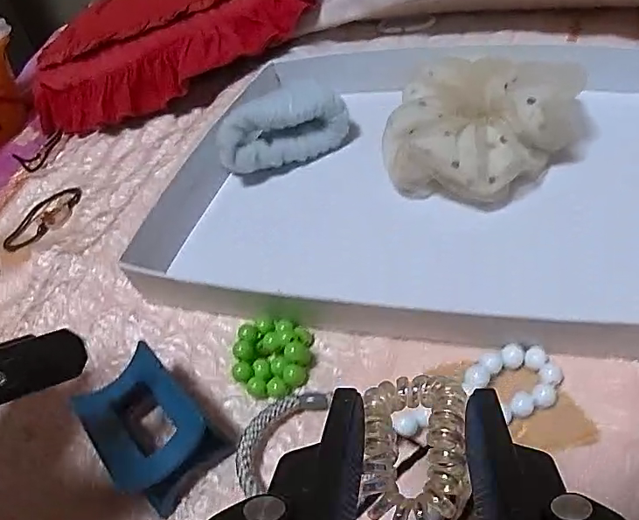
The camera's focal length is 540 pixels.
Let me check the distance from the spot at pixel [491, 315] to the spot at pixel [191, 311]. In centimetres, please.
15.9 centimeters.
Which has more distance from the camera: the spot at pixel [191, 311] or the spot at pixel [248, 186]?
The spot at pixel [248, 186].
Please report the distance between the lens and the spot at pixel [364, 94]. In centimetres, please.
37.7 centimeters.
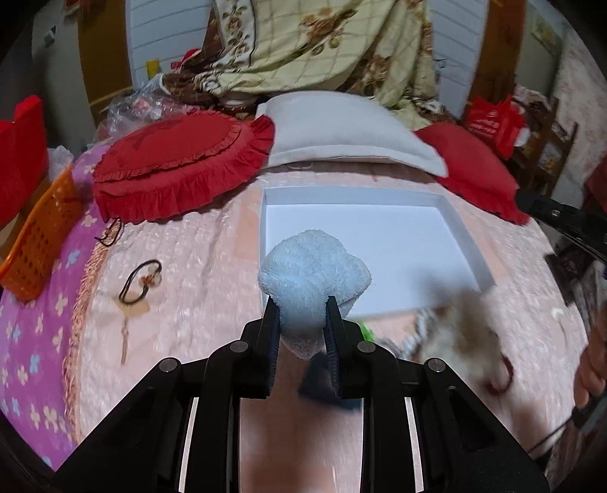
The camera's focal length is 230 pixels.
Let me check the distance from the spot at pixel [191, 82] to the spot at pixel [307, 377]. In centimetres, please.
94.1 centimeters.
Which has more distance from the camera: the spot at pixel [312, 334] or the spot at pixel [191, 82]?
The spot at pixel [191, 82].
Please report the distance between the lens and the spot at pixel [204, 60]. In centimetres, please.
62.9 centimeters.
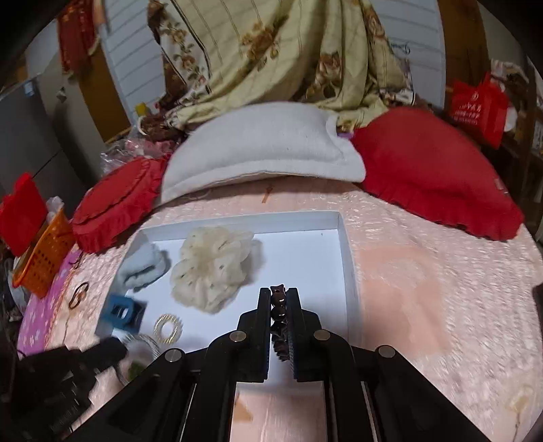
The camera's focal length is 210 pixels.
Let me check the distance from the spot at pixel [324, 141] to the spot at pixel [160, 118]. In centimetres, please.
83.4 centimeters.
Which has more distance from the camera: the spot at pixel [306, 307] or the spot at pixel [324, 141]?
The spot at pixel [324, 141].
Please report the distance between the lens and the spot at pixel [171, 275]. In centimetres, please.
23.9 centimeters.
